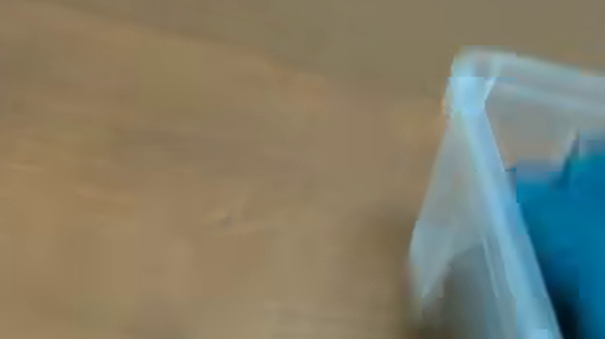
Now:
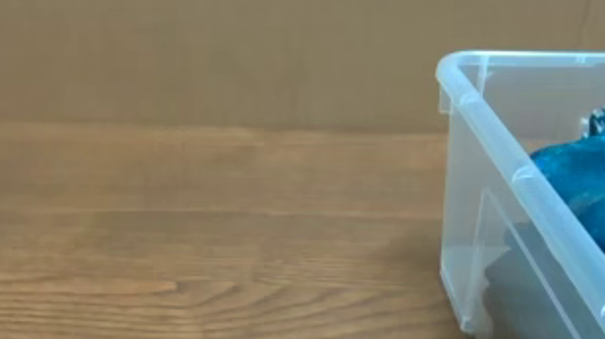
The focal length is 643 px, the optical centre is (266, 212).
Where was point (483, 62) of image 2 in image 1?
[493, 72]
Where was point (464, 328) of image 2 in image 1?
[419, 301]
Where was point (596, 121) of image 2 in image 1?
[578, 152]
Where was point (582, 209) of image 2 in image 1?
[543, 229]
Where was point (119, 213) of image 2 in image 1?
[129, 125]
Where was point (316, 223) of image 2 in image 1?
[309, 171]
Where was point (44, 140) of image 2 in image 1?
[64, 32]
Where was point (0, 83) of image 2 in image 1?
out of view
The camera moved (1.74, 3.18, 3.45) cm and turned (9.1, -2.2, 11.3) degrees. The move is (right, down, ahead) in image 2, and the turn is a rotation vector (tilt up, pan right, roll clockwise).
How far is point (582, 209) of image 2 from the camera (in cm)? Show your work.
In image 1: (543, 229)
Lens distortion: small
Corrected for the turn = (543, 229) rotated by (-9.1, 2.2, -11.3) degrees = (584, 274)
Shift in y = 274 - 209 = 65 px
Pixels from centre = 274 - 212 = 62 px
Depth = (focal length × move down - pixels from centre × move ahead) / shift = (643 × 3.18 - 62 × 3.45) / 65 = (2044.74 - 213.9) / 65 = 1830.84 / 65 = 28.2 cm
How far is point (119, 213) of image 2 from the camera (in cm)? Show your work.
In image 1: (129, 125)
Lens distortion: small
Corrected for the turn = (129, 125) rotated by (-9.1, 2.2, -11.3) degrees = (151, 253)
Shift in y = 253 - 213 = 40 px
Pixels from centre = 253 - 212 = 41 px
Depth = (focal length × move down - pixels from centre × move ahead) / shift = (643 × 3.18 - 41 × 3.45) / 40 = (2044.74 - 141.45) / 40 = 1903.29 / 40 = 47.6 cm
